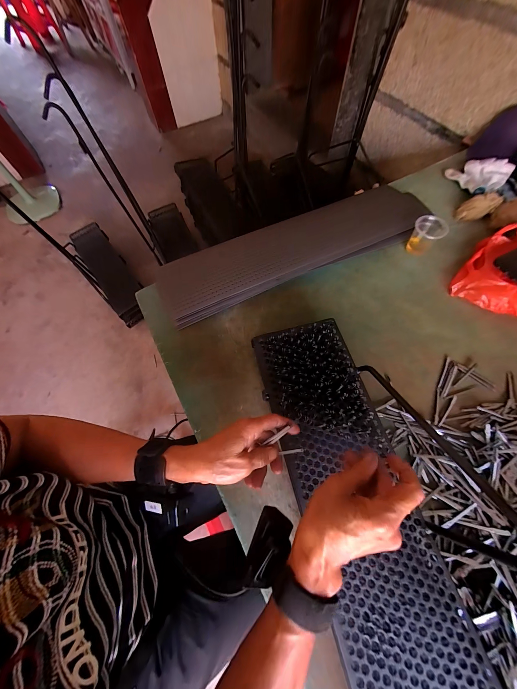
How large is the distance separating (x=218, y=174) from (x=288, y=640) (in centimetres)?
127.3

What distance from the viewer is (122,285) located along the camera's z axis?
109.1 centimetres

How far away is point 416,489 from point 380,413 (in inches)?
8.61

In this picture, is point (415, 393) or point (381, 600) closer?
point (381, 600)

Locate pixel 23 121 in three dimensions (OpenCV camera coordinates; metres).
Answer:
(-1.626, -1.539, 1.695)

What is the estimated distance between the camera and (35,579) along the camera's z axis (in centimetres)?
18.8

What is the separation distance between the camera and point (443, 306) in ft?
1.677

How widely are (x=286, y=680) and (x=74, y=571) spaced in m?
0.192

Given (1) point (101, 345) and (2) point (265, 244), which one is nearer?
(2) point (265, 244)

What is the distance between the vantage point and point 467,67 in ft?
2.390

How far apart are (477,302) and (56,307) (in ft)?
5.076

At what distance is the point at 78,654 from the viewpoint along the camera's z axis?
0.195 m

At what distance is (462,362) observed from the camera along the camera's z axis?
455 mm

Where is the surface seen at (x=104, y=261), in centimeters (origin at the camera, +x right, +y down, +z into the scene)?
(-69.8, -37.5, 111.1)

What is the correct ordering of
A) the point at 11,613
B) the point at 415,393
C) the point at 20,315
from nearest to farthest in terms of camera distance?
the point at 11,613, the point at 415,393, the point at 20,315

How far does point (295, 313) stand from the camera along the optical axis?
505 millimetres

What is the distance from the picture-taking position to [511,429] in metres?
0.389

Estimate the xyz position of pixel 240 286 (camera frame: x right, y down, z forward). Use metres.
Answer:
(-0.036, -0.116, 0.488)

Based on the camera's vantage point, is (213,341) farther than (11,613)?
Yes

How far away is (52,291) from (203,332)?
117.6cm

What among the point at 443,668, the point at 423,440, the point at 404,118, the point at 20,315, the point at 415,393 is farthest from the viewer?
the point at 20,315

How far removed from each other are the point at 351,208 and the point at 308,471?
0.559 metres

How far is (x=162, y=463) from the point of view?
26.8cm
